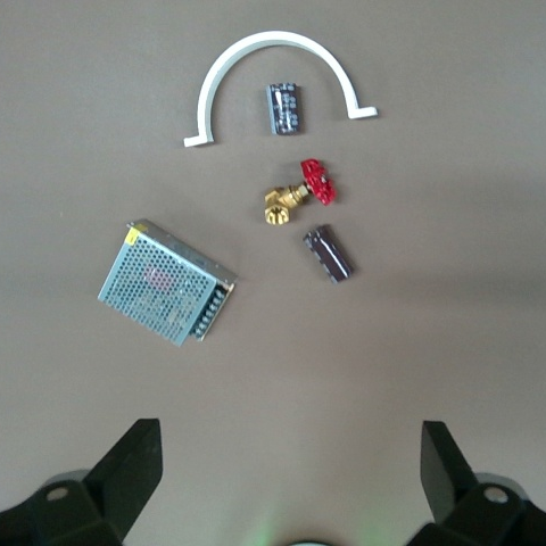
Does the white curved bracket located at (261,40) have to be shifted right or left in the frame to come in line with the gripper? Answer: Right
Which sideways direction should the gripper take to line up with the red valve located at (321,188)? Answer: Right
Take the red valve located at (321,188) as the reference point: in the frame, is the white curved bracket located at (261,40) up or down from it? Answer: Up
